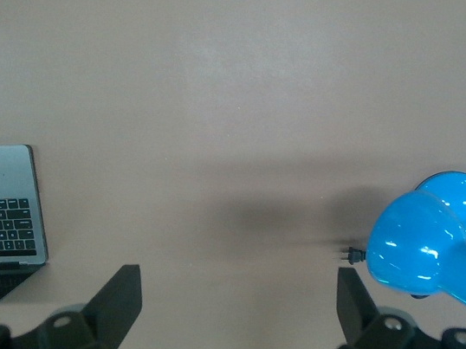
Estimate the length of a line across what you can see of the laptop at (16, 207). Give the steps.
True size ≈ 22.5 cm
Edge pixels: (16, 145), (16, 286)
Size in pixels = 286 − 145 = 141 px
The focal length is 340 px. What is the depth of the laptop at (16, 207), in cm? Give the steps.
Distance from the camera = focal length × true size ÷ size in pixels = 340 × 22.5 ÷ 141 = 54.3 cm
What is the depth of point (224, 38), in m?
0.53
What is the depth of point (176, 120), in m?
0.55
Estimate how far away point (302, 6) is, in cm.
51.6
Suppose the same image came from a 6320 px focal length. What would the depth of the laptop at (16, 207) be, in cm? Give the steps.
Distance from the camera = focal length × true size ÷ size in pixels = 6320 × 22.5 ÷ 141 = 1008.5 cm
